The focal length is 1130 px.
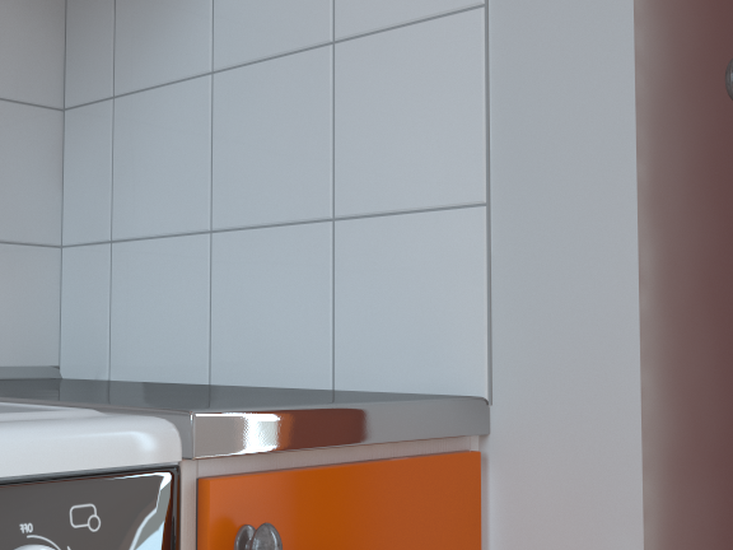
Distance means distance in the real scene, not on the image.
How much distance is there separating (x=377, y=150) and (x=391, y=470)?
35cm

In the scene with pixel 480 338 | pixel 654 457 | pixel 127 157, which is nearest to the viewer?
pixel 654 457

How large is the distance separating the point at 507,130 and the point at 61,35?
28.6 inches

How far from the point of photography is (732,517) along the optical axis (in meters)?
1.09

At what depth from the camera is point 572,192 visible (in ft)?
3.30

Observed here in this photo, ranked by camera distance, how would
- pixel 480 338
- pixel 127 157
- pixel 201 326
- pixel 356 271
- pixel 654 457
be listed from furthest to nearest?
pixel 127 157
pixel 201 326
pixel 356 271
pixel 480 338
pixel 654 457

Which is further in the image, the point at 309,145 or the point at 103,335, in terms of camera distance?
the point at 103,335

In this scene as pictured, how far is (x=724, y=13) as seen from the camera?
3.69 feet

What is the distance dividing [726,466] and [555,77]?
39 cm

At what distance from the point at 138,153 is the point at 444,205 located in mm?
472

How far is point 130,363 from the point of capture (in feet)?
4.50

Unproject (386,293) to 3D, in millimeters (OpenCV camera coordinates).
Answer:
(19, 18, 1125)

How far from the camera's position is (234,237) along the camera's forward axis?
1.26 m

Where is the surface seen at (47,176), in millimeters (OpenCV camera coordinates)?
(-425, -132, 1470)

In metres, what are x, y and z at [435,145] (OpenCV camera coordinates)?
(0.07, -0.12, 1.10)

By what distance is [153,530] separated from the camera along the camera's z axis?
733 millimetres

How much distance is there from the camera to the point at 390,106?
1133 millimetres

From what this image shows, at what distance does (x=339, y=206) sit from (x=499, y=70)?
0.72ft

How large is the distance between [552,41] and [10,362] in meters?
0.80

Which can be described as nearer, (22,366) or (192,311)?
(192,311)

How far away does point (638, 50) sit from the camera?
0.98m

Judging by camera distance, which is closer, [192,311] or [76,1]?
[192,311]

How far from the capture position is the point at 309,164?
120cm
